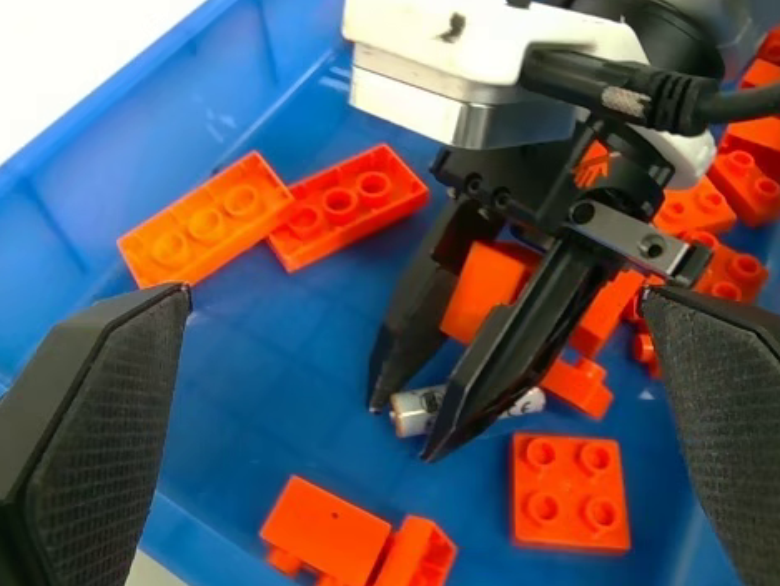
Is a rightward move in the image the correct choice for getting from the orange brick near 183,243 to the battery near 413,410?
(A) yes (B) no
Answer: A
Which side of the battery near 413,410, right or left as the camera sees it, would you poke so that it slides farther from the orange brick near 183,243?
(A) right (B) left
Answer: B
